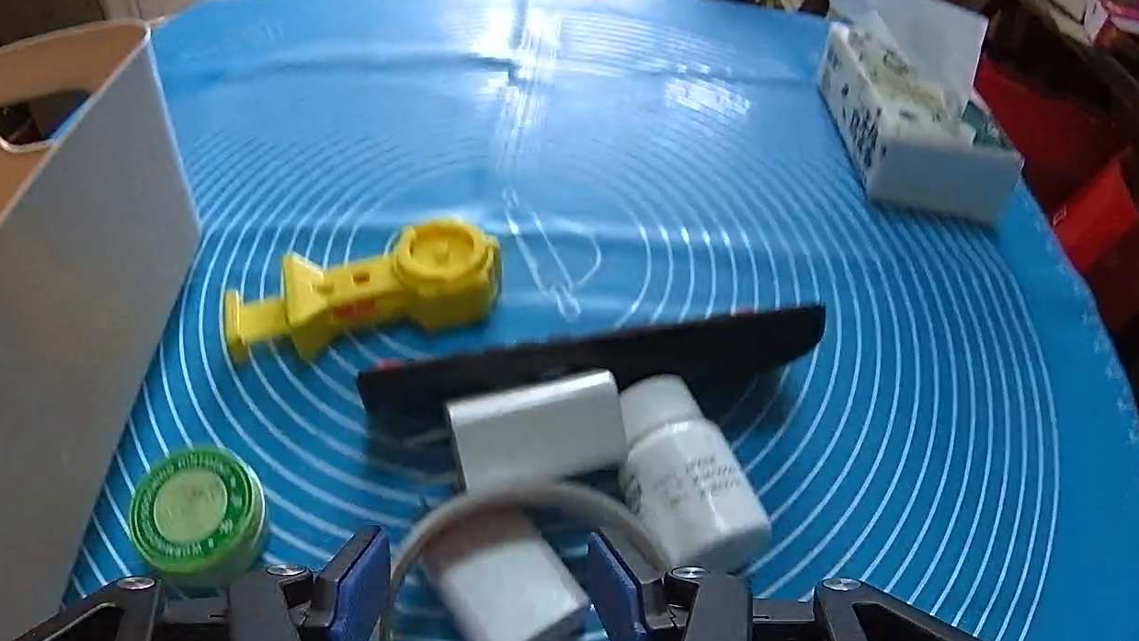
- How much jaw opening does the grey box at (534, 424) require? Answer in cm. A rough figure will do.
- 3cm
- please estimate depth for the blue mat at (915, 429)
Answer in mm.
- 237mm
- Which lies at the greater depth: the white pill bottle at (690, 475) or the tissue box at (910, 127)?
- the tissue box
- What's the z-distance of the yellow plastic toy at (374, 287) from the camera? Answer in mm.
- 264mm
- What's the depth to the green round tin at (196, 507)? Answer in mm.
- 208mm
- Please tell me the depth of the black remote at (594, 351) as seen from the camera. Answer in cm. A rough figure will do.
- 21cm
